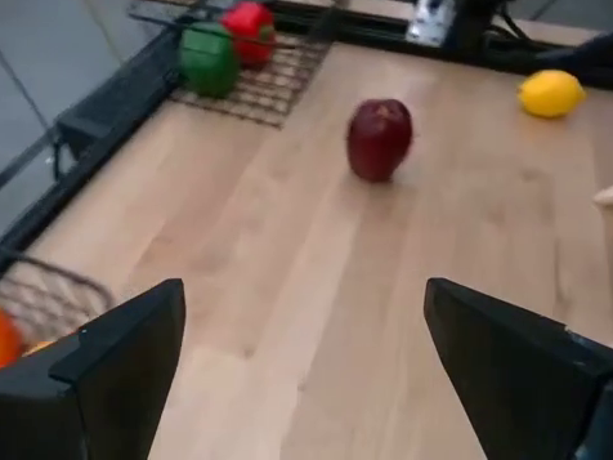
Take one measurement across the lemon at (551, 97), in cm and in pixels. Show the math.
True size ≈ 6.0 cm
Edges: (551, 70), (551, 119)
Size in pixels = 119 - 70 = 49 px
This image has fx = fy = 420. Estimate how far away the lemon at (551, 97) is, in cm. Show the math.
Distance = focal length * true size / size in pixels = 420 * 6.0 / 49 = 51.4 cm
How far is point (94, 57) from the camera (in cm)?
232.4
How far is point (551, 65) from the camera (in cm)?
57.6
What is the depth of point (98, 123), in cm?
96.0
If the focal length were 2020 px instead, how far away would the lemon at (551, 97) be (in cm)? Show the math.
Distance = focal length * true size / size in pixels = 2020 * 6.0 / 49 = 247.3 cm
